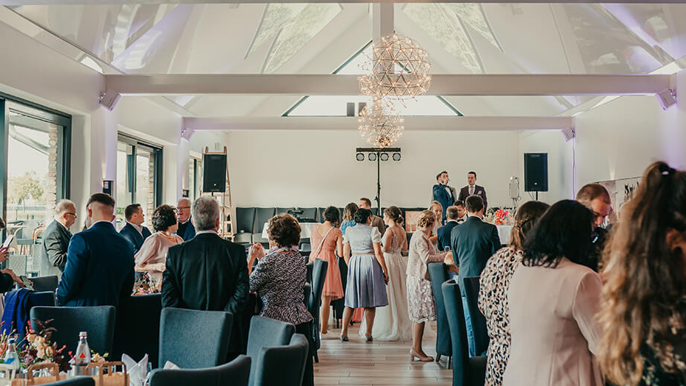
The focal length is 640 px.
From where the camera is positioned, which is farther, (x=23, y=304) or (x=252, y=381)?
(x=23, y=304)

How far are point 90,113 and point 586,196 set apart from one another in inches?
258

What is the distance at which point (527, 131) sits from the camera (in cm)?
1684

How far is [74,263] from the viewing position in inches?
164

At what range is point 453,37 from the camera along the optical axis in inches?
562

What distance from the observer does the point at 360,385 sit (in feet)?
18.7

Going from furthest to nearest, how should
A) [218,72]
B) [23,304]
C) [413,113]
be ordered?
[413,113] > [218,72] > [23,304]

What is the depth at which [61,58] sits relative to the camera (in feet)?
24.4

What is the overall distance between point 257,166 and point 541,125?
831cm

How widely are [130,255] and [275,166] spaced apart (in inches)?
542

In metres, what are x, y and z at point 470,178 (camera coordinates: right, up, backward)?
(2.75, 0.30, -13.63)

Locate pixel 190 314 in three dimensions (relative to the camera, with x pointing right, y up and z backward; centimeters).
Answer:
(-84, -67, -353)

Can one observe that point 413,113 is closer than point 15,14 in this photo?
No

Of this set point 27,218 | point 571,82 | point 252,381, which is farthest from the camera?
point 571,82

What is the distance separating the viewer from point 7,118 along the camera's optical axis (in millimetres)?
6784

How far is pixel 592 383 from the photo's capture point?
2.29 metres

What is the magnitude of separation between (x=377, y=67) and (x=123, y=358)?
5786mm

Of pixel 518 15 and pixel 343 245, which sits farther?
pixel 518 15

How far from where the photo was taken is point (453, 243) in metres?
5.98

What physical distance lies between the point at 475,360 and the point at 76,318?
2625 millimetres

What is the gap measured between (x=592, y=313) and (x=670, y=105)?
755cm

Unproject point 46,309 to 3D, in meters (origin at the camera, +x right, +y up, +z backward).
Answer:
(-1.68, -0.66, -3.65)

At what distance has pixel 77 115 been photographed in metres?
8.26
